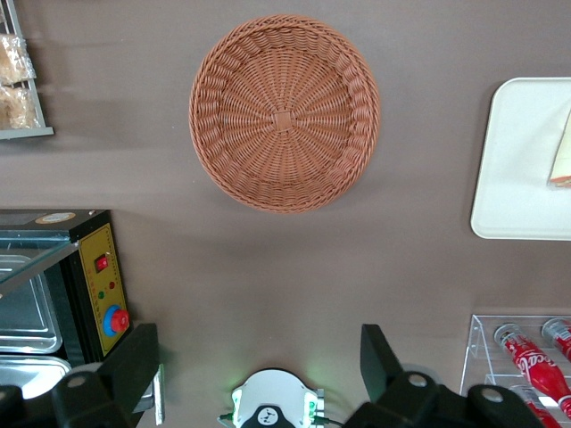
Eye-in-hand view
Input: the depth at point (262, 107)? Round it.
Output: 0.57 m
Input: What's the z-distance of point (265, 259) from the camera? Round it.
Output: 0.67 m
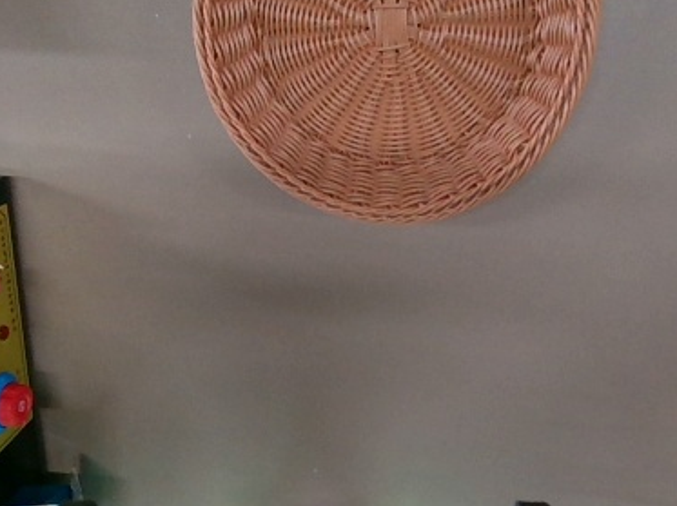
Input: the depth at point (336, 223)? Round it.
Output: 0.63 m
Input: What's the z-distance of point (438, 180) from the camera? Round it.
Output: 0.57 m
